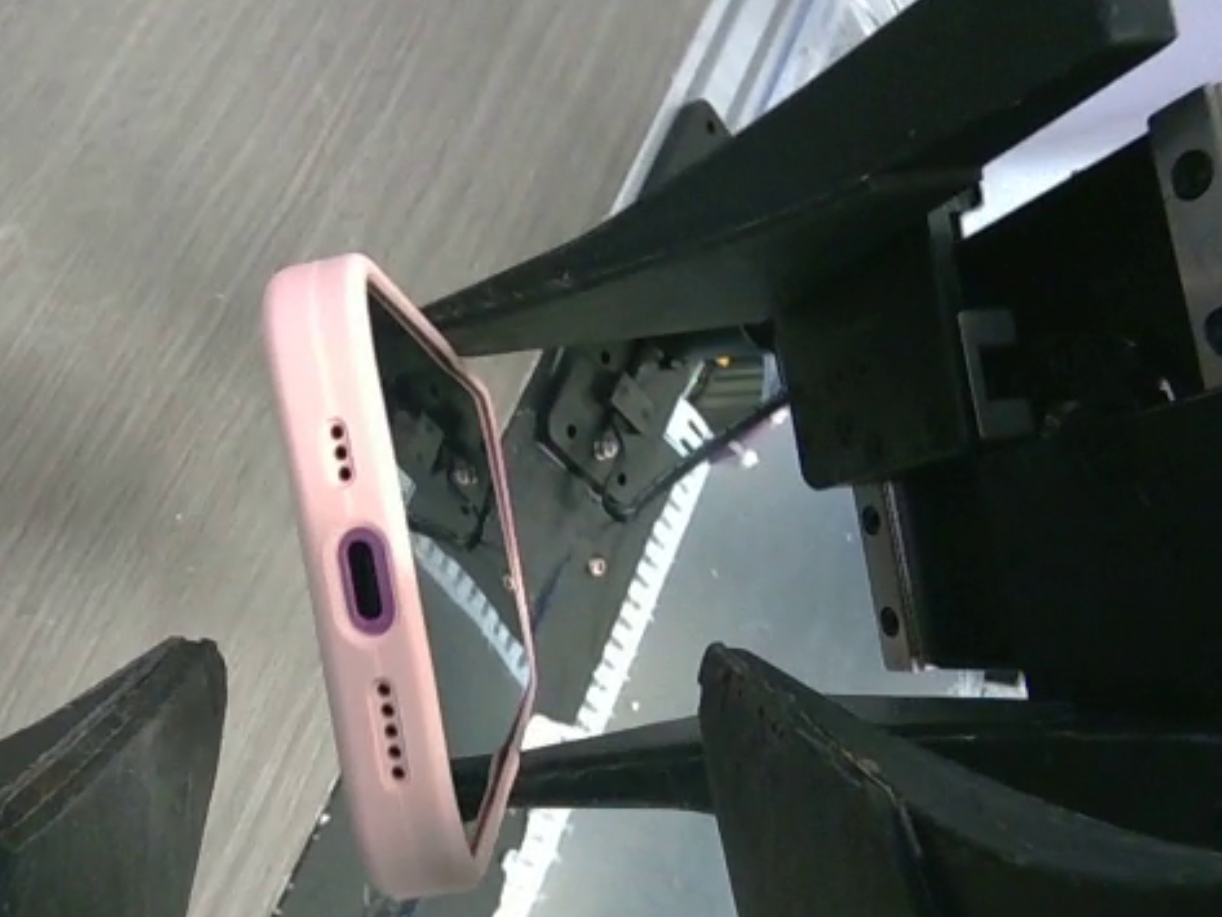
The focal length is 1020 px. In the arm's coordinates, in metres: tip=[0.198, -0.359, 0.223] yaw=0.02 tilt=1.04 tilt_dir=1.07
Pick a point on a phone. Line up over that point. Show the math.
Phone: pixel (388, 424)
Spot straight below the gripper: (25, 571)
Error right in the image ~ -0.028 m, after correcting for the viewing angle (in raw pixels, the point is right of the landing spot)
Error up in the image ~ 0.031 m
Image right, in the arm's axes = (cos(yaw), sin(yaw)) = (cos(0.02), sin(0.02)) = (1.000, 0.020)
Image up, in the arm's axes = (-sin(yaw), cos(yaw)) = (-0.020, 1.000)
Move = error right * image right + error up * image up = -0.028 * (1.000, 0.020) + 0.031 * (-0.020, 1.000) = (-0.029, 0.030) m
Goal = tip + move = (0.198, -0.359) + (-0.029, 0.030) = (0.169, -0.329) m
Distance to move = sqrt((-0.029)**2 + 0.030**2) = 0.042 m
Lined up to begin with (within 0.02 m)? 0.042 >= 0.02, so no
